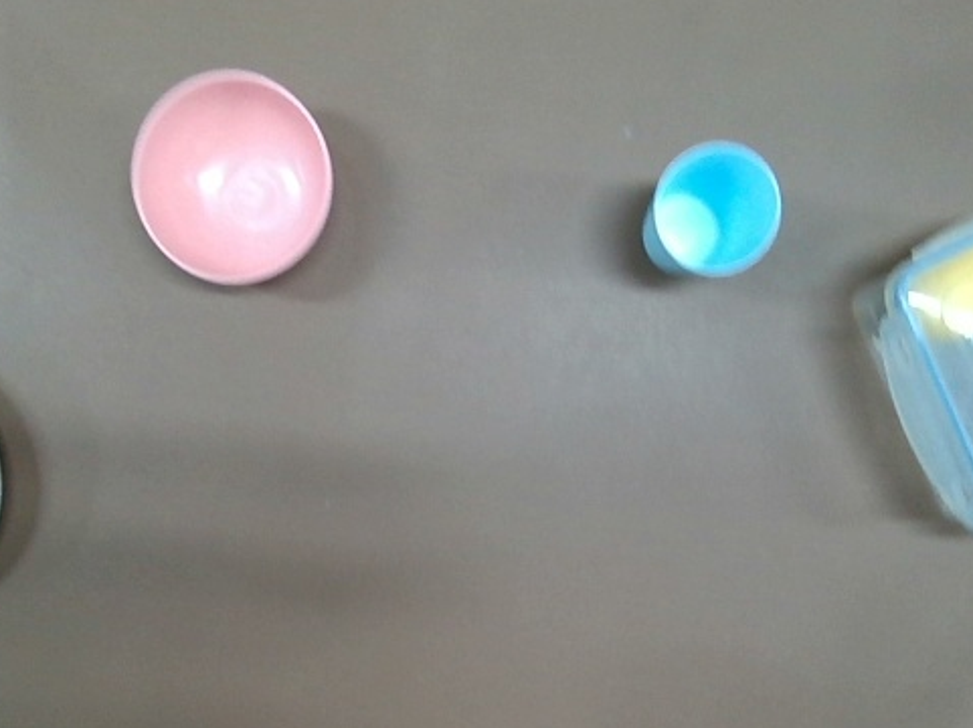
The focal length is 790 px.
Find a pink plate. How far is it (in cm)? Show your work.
Pixel: (231, 166)
Endpoints: (157, 103), (306, 251)
Size in pixels = sqrt((306 - 157)^2 + (251 - 103)^2) = 210 px
True size ≈ 13.4 cm
Depth = focal length * true size / size in pixels = 790 * 13.4 / 210 = 50.4 cm
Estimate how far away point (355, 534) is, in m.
0.60
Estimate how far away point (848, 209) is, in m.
0.55
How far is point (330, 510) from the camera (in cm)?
59.5
